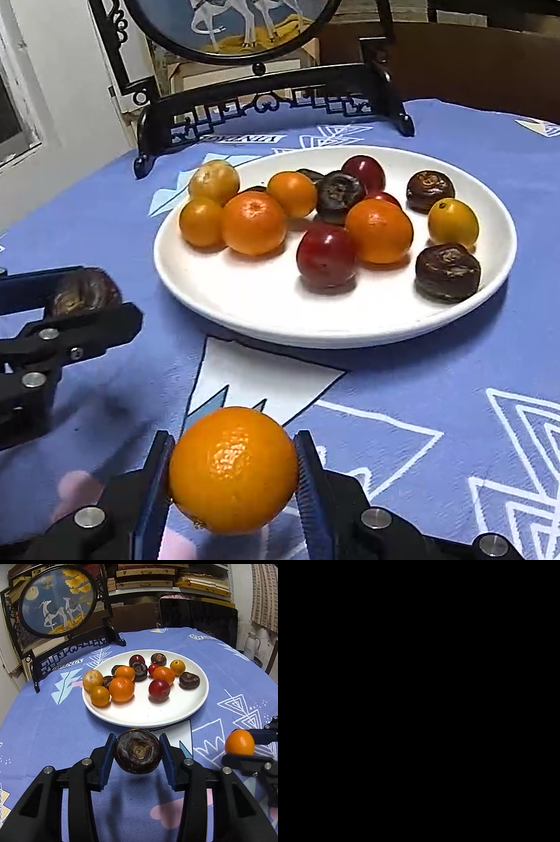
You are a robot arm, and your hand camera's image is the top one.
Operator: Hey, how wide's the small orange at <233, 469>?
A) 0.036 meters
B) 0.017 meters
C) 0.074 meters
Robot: A
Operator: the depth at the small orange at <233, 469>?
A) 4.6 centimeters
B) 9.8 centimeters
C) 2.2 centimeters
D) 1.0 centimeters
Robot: B
